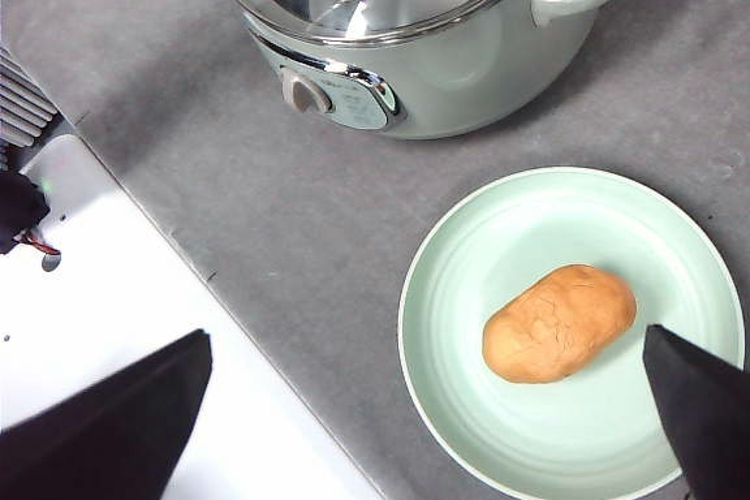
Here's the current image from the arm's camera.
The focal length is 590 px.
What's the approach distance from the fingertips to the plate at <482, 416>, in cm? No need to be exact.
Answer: About 19 cm.
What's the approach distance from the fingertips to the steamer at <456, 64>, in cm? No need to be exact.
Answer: About 24 cm.
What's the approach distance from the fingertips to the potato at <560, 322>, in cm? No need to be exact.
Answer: About 18 cm.
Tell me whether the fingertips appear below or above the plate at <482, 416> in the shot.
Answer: In the shot, the fingertips are above the plate at <482, 416>.
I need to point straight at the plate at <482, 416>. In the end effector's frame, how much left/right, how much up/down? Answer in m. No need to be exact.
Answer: The alignment correction needed for the plate at <482, 416> in the gripper frame is 0.03 m to the right and 0.18 m down.
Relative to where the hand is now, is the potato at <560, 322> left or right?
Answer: Going by the photo, right.
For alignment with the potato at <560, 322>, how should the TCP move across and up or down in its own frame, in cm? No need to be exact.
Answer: Shift 7 cm to the right and 11 cm down.
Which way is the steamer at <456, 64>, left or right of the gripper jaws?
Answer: My answer: right.
